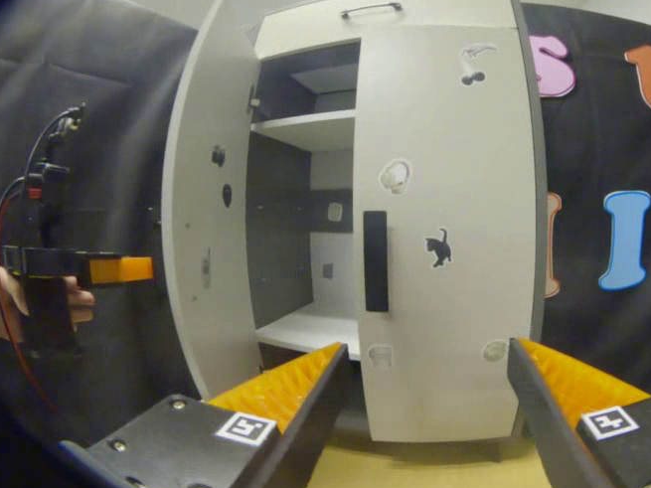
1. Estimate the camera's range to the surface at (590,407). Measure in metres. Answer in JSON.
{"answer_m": 0.065}
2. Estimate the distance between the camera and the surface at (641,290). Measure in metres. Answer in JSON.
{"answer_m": 0.578}
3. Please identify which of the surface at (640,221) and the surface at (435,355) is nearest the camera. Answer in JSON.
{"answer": "surface at (435,355)"}
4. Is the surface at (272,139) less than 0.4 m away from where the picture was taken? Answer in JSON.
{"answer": false}
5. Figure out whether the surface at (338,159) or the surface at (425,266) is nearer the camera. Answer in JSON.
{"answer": "surface at (425,266)"}
